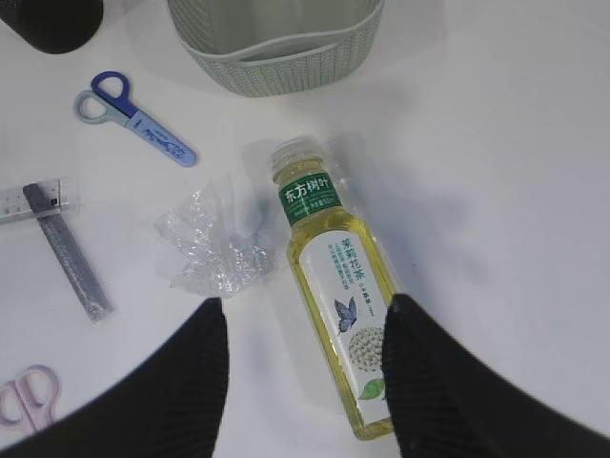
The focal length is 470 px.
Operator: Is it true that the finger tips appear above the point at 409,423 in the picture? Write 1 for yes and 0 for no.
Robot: 1
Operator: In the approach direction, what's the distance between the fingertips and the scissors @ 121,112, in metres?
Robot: 0.311 metres
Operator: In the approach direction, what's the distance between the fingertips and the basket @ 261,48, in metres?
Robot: 0.219 metres
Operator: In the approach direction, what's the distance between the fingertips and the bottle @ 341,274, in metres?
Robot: 0.157 metres
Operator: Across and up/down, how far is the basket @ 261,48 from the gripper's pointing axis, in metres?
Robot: left by 0.022 metres / up by 0.044 metres
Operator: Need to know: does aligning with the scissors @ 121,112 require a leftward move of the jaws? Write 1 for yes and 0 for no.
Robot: 1
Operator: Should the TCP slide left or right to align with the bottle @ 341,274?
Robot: right
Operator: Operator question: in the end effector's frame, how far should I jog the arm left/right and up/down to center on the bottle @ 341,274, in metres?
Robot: right by 0.028 metres / down by 0.088 metres
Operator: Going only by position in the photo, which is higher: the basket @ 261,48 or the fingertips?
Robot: the basket @ 261,48
